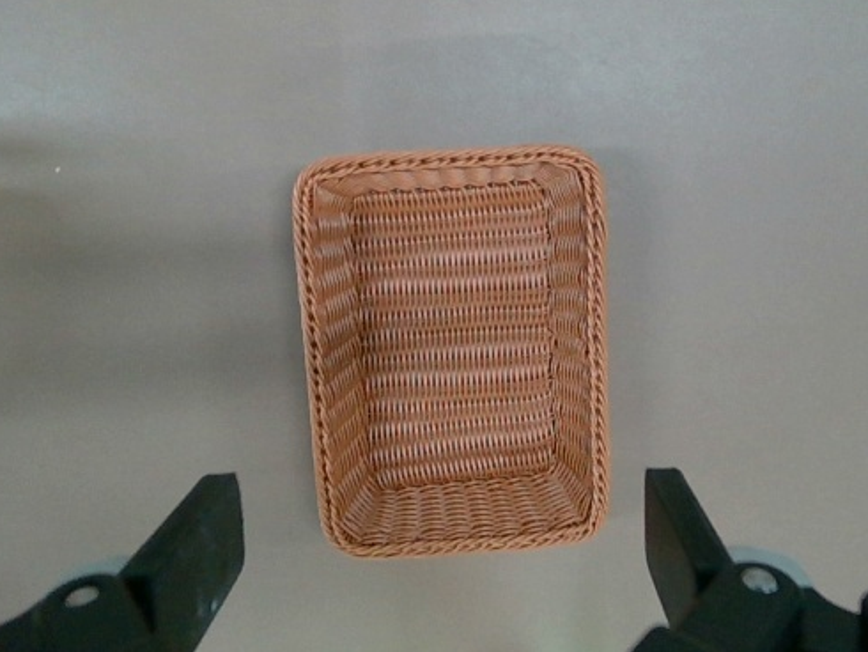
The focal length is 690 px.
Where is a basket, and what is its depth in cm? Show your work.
Location: (450, 346)
Opposite edges: (446, 154), (465, 550)
Apparent size = √((465 - 446)² + (550 - 154)²) = 396 px
Actual size ≈ 33.4 cm
Distance from the camera = focal length × actual size / apparent size = 690 × 33.4 / 396 = 58.2 cm
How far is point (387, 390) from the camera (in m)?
0.616
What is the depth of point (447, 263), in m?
0.601
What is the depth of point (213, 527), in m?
0.133
